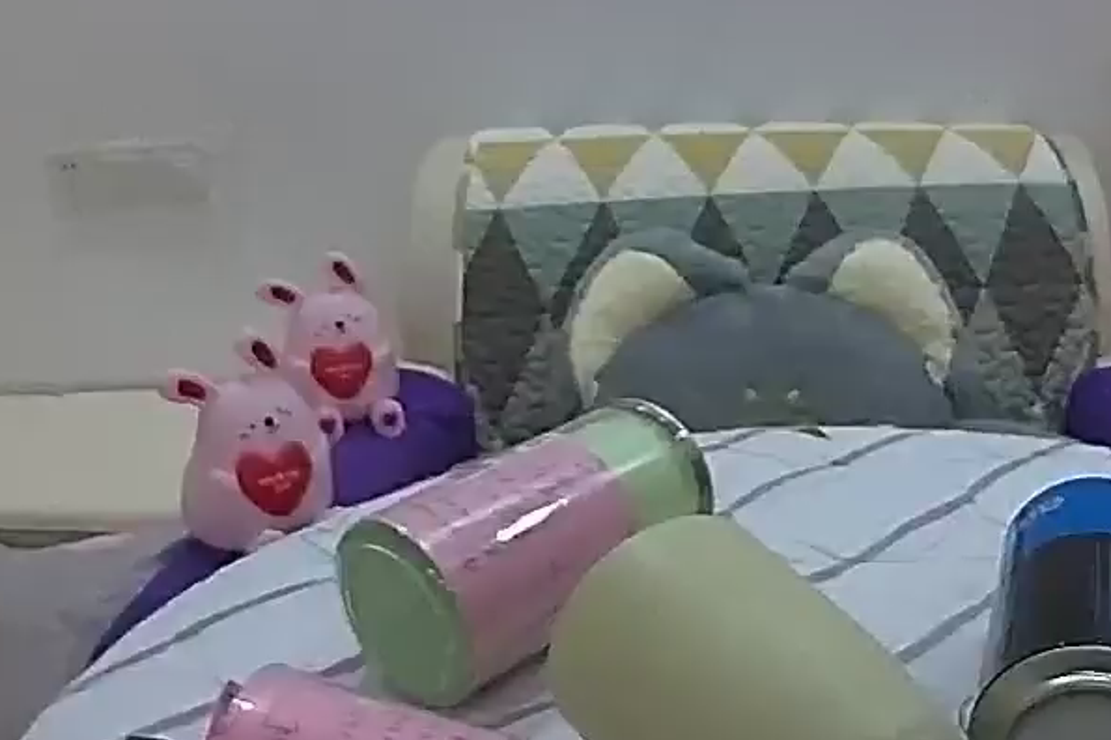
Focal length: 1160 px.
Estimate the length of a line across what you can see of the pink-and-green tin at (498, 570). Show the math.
Real size: about 14.4 cm
Edges: (353, 633), (708, 480)
Apparent size = sqrt((708 - 353)^2 + (633 - 480)^2) = 387 px
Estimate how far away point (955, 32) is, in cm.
126.4
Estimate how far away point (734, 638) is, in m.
0.289
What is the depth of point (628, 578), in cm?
31.2
